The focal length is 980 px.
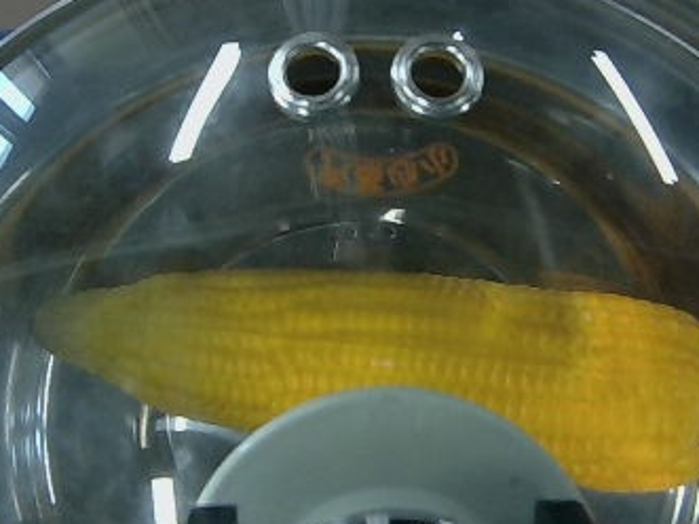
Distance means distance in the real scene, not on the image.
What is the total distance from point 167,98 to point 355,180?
2.42 inches

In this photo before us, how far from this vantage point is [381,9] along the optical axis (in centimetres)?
21.0

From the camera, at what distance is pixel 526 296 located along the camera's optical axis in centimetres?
25.7

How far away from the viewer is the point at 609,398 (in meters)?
0.242

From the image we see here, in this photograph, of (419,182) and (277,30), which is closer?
(277,30)

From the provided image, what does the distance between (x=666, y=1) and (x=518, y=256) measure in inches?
3.89

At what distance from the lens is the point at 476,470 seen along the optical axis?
15.6 cm

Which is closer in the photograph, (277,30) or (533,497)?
(533,497)

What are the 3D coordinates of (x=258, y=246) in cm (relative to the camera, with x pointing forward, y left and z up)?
(26.9, 2.5, 0.4)

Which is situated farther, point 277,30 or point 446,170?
point 446,170

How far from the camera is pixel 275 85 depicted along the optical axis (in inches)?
8.91

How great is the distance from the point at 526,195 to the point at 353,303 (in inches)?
2.18

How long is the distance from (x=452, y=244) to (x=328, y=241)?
0.116 ft

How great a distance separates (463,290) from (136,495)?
0.353 ft

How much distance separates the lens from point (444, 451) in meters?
0.157

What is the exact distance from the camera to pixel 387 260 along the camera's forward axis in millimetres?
282

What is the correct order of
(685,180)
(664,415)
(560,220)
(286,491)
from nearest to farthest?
(286,491)
(685,180)
(664,415)
(560,220)

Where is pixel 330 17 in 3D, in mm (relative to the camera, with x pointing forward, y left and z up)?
(212, 4, 54)

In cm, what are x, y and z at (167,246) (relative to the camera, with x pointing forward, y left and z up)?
(25.8, 4.8, 0.4)

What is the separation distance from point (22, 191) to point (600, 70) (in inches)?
5.17

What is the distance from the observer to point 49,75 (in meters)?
0.203

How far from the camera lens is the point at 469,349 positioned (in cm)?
24.4

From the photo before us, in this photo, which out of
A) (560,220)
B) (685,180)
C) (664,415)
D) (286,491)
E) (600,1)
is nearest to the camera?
(286,491)
